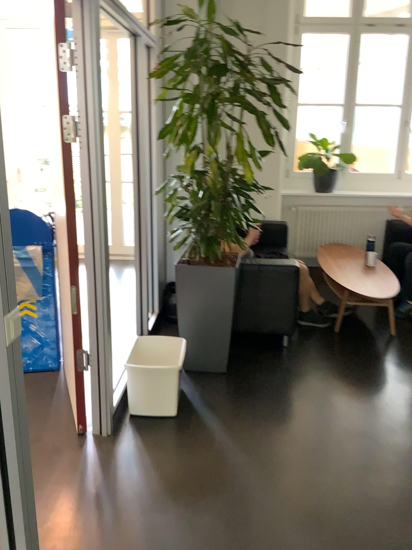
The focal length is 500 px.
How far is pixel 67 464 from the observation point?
2423 mm

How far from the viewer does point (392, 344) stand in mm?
3849

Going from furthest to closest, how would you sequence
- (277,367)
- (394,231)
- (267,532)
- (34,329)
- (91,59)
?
(394,231) → (277,367) → (34,329) → (91,59) → (267,532)

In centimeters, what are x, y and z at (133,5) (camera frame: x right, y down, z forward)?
(-49, -183, 334)

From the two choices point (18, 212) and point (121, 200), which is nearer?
point (18, 212)

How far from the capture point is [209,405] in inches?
117

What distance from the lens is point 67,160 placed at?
89.6 inches

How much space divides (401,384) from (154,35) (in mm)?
2924

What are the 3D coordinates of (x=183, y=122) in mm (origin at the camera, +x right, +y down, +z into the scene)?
(-131, -873, 2854)

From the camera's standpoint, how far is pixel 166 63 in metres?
2.77

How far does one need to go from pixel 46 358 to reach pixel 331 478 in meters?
1.89

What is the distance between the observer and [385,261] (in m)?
4.78

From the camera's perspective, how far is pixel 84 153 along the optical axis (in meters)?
2.26

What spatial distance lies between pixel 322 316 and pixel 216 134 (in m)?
2.04

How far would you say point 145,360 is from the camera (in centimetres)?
283

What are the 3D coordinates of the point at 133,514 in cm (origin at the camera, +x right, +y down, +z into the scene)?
(-30, 100, 213)

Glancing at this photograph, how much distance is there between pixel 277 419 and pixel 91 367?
1.08 metres

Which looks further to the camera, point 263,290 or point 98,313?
point 263,290

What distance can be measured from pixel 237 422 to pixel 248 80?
1.95m

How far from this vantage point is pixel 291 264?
11.8ft

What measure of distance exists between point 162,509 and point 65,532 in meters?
0.40

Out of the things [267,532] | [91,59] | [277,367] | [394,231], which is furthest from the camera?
[394,231]
